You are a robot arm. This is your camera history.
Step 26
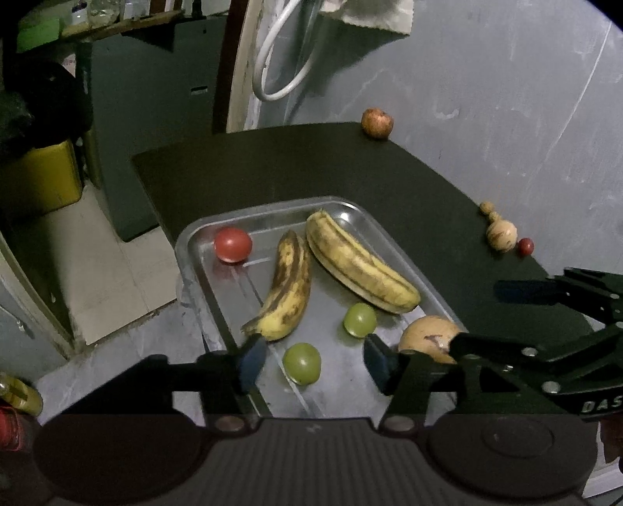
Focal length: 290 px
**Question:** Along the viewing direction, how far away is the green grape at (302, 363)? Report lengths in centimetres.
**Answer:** 17.6

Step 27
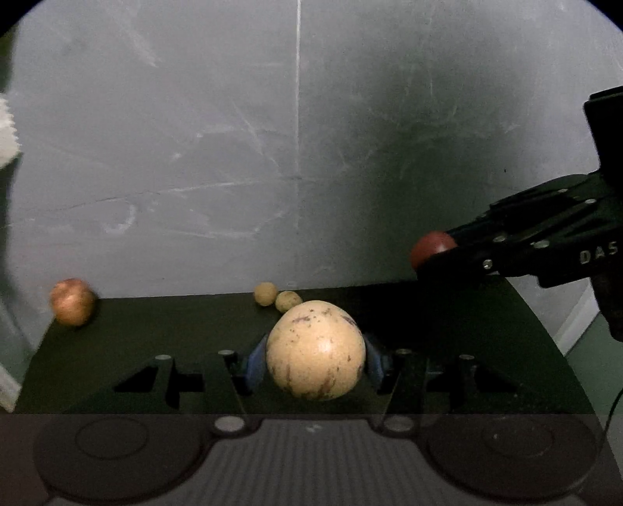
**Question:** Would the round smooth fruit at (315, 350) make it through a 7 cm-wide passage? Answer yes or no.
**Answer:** Yes

